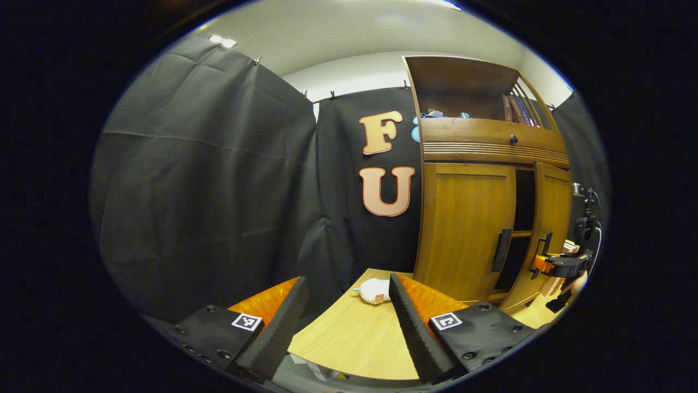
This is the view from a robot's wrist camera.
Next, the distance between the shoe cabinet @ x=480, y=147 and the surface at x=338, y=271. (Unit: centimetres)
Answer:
Around 113.5 cm, point to point.
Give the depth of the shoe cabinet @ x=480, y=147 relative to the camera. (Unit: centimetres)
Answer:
Close to 35.3 cm.
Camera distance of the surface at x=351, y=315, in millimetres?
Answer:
About 509 mm.
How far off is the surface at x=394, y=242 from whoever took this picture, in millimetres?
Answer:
Maybe 1003 mm.
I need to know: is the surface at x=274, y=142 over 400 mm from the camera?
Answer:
yep
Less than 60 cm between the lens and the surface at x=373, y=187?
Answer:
nope
